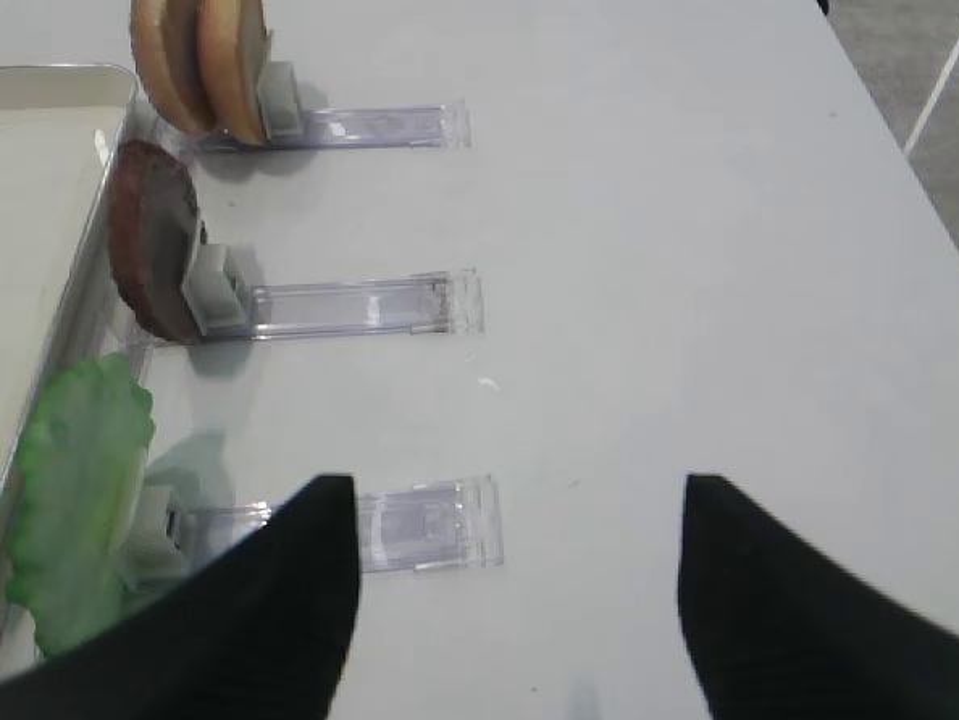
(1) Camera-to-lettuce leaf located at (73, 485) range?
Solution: From the lens, the lettuce leaf located at (73, 485) is about 25.8cm away.
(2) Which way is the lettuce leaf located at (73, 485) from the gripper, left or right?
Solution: Horizontally, the lettuce leaf located at (73, 485) is offset from the gripper to the left.
